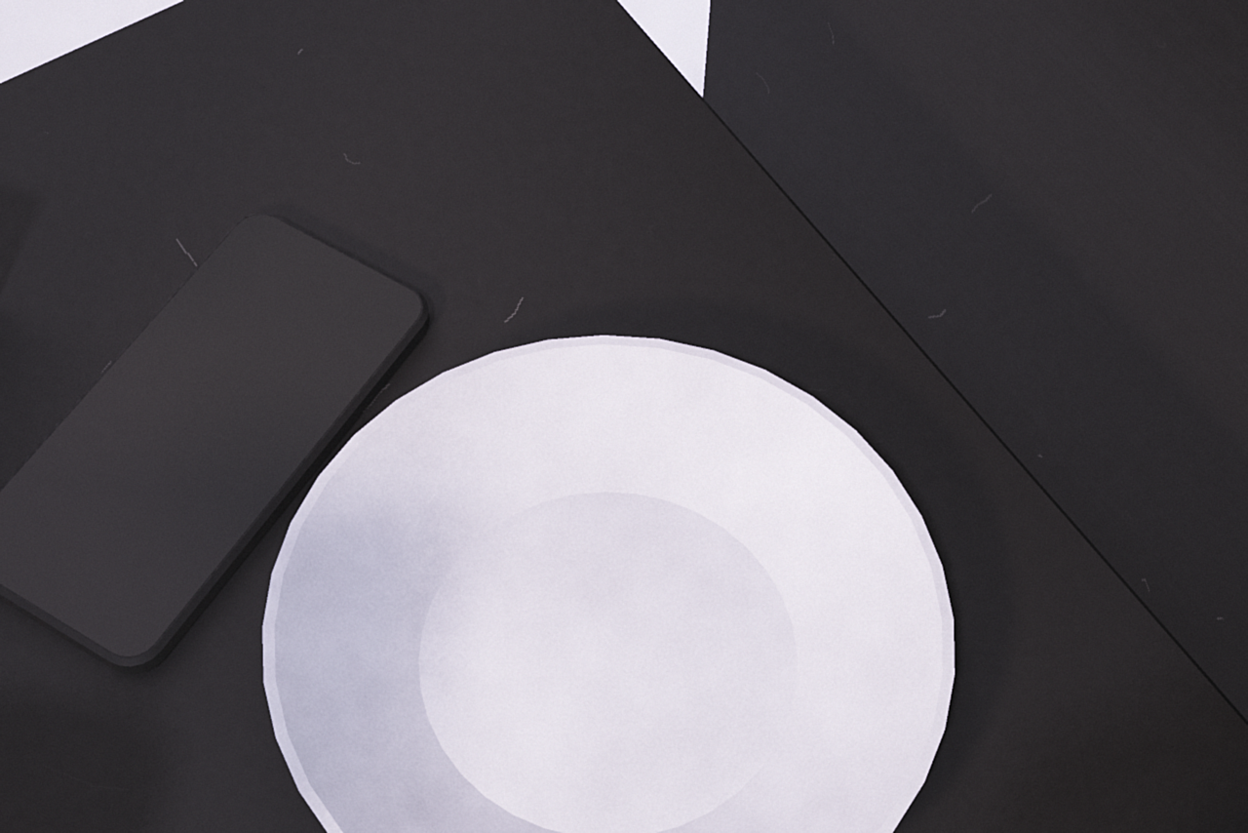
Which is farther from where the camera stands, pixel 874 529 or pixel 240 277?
pixel 240 277

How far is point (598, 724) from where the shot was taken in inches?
21.52

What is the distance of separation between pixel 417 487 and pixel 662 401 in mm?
72

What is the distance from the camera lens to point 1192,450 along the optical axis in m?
0.720

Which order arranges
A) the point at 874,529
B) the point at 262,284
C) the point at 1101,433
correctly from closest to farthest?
the point at 874,529 → the point at 262,284 → the point at 1101,433

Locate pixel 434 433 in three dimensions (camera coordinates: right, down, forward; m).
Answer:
(-0.052, 0.005, 0.575)

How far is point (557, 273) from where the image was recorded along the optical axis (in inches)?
24.66

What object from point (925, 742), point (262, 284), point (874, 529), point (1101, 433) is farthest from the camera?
point (1101, 433)

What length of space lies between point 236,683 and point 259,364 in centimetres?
9.5

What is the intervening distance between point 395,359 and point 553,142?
3.77 inches

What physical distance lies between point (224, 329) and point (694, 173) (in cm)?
15.2

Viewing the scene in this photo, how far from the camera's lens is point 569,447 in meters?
0.584

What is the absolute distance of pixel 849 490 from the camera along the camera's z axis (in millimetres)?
567

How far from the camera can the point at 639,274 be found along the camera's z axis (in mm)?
627

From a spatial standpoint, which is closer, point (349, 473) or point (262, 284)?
point (349, 473)

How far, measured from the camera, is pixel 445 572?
569mm

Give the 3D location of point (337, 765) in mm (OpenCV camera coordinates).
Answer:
(-71, 87, 524)

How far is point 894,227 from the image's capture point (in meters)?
0.830

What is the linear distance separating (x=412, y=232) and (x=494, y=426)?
0.084 m

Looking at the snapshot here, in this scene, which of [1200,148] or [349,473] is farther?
[1200,148]

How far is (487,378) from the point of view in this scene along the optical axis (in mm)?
580

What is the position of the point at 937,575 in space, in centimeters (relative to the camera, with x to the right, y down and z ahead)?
(8.2, 4.2, 54.8)

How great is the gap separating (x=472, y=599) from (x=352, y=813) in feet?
0.243
